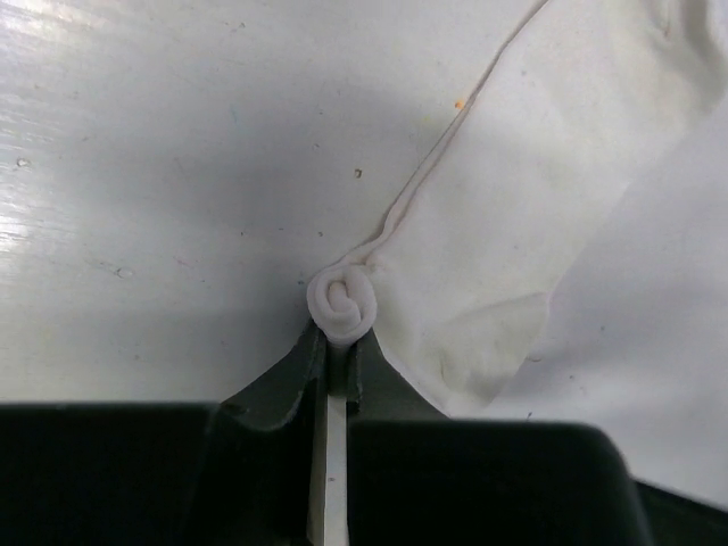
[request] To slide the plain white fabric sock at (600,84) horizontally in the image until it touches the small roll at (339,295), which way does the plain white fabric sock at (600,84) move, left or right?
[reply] left
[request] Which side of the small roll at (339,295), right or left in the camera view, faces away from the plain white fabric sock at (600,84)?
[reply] left
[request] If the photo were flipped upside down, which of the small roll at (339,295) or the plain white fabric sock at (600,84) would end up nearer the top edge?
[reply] the small roll
